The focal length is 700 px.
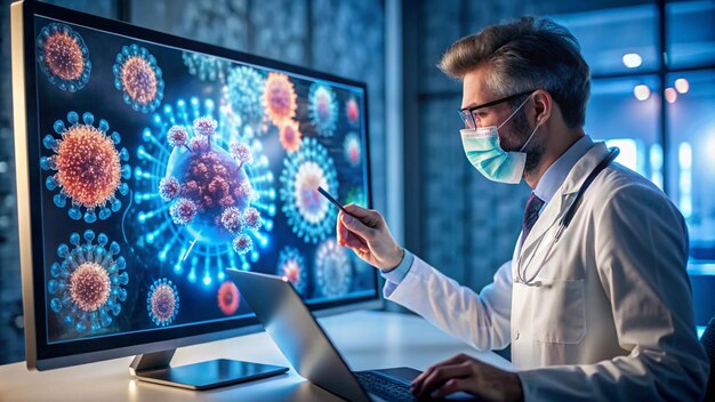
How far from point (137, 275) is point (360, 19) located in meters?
2.49

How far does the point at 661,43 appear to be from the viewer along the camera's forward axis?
10.7 feet

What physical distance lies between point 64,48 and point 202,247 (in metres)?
0.47

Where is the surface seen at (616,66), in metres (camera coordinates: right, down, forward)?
(1.24, -0.64, 3.37)

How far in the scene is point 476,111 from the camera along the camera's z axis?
5.34 ft

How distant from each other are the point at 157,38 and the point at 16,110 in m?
0.33

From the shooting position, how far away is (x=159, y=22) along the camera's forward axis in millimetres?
2393

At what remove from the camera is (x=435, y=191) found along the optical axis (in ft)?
12.2

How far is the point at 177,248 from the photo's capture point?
141 cm

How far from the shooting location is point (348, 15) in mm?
3451

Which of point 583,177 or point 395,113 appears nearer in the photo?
point 583,177

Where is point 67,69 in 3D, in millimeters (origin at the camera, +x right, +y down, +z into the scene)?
(-515, -235, 1248)

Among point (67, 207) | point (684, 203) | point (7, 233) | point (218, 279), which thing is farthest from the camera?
point (684, 203)

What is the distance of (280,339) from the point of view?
1.39m

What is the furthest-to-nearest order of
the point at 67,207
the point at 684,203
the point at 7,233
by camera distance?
the point at 684,203 > the point at 7,233 > the point at 67,207

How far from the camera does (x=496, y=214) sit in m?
3.54

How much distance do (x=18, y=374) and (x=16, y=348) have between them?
72 cm

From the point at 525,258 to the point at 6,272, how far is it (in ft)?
5.04

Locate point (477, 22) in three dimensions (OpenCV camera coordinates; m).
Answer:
(0.62, -0.91, 3.59)

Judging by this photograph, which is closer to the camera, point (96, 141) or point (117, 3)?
point (96, 141)

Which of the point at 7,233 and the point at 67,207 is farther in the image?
the point at 7,233

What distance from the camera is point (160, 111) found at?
1.40 m

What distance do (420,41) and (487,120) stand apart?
2.25 m
